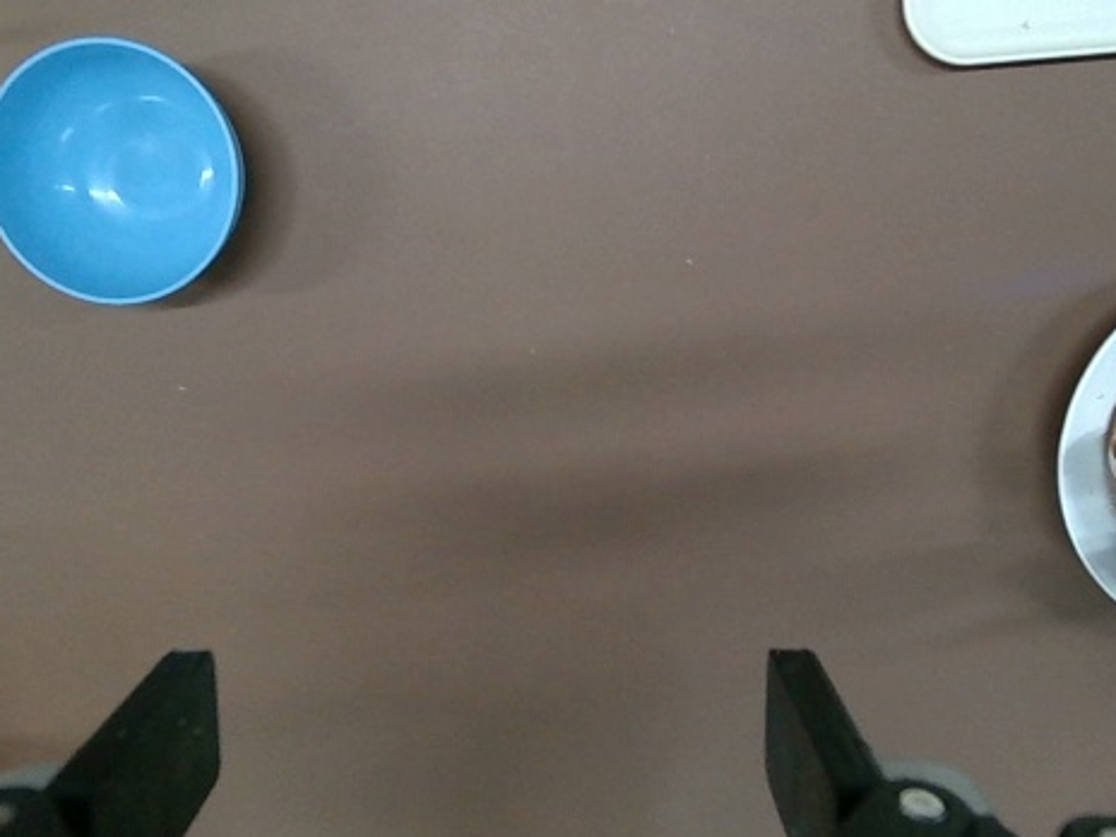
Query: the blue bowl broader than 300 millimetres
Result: Nope
